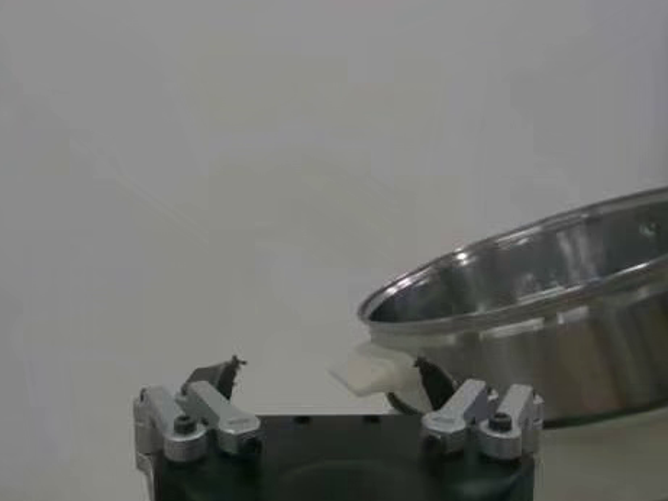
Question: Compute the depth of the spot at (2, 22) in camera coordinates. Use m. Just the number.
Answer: 0.586

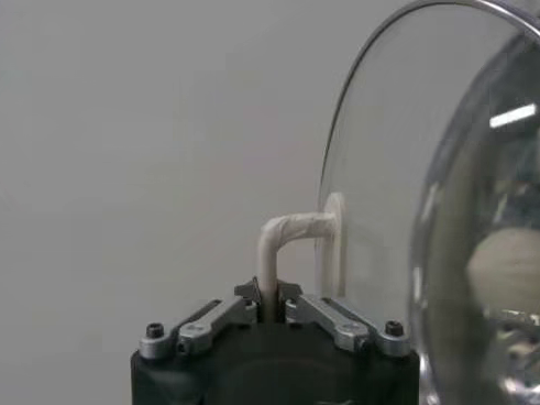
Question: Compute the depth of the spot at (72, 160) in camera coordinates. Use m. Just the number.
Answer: 0.548

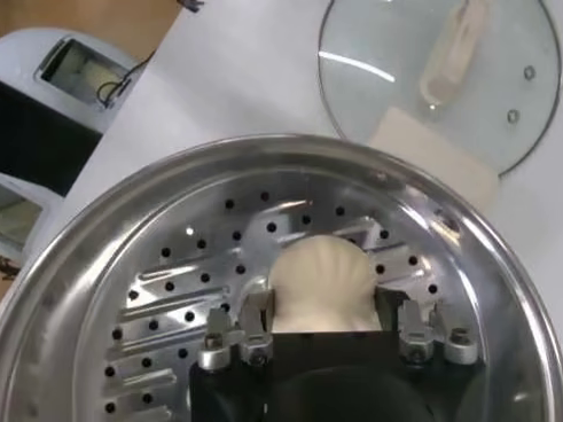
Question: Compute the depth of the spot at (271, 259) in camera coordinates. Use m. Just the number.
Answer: 0.262

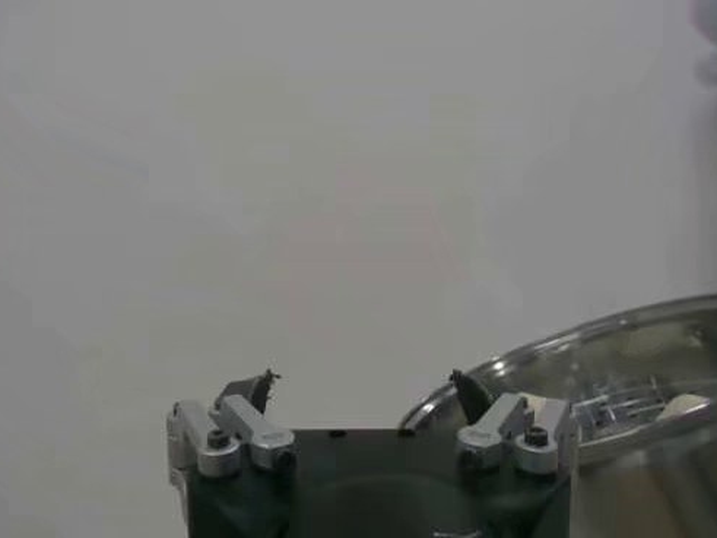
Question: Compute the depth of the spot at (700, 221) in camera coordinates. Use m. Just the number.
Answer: 0.899

